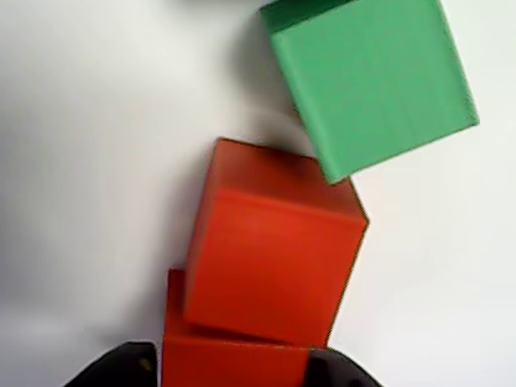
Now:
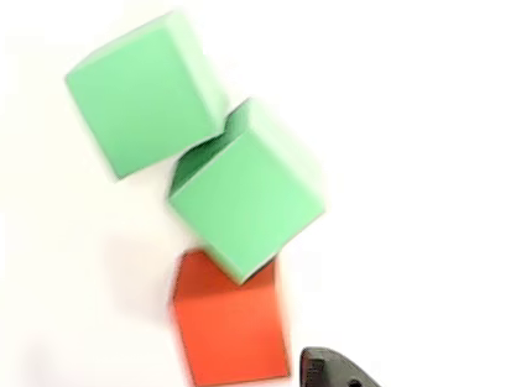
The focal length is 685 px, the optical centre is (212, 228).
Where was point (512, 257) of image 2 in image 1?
out of view
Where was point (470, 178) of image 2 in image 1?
out of view
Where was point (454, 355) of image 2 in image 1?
[486, 380]
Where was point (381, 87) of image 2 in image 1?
out of view
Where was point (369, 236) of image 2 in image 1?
[456, 197]
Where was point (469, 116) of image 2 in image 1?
out of view
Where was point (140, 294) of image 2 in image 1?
[127, 188]
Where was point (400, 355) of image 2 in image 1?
[428, 365]
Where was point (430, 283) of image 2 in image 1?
[497, 281]
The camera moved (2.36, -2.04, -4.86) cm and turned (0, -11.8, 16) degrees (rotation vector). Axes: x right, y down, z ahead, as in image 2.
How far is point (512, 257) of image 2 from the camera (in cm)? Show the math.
Match in image 1: out of view, so can't triangulate
Estimated depth ≈ 14.1 cm
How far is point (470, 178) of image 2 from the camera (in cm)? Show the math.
Match in image 1: out of view, so can't triangulate
Estimated depth ≈ 13.5 cm
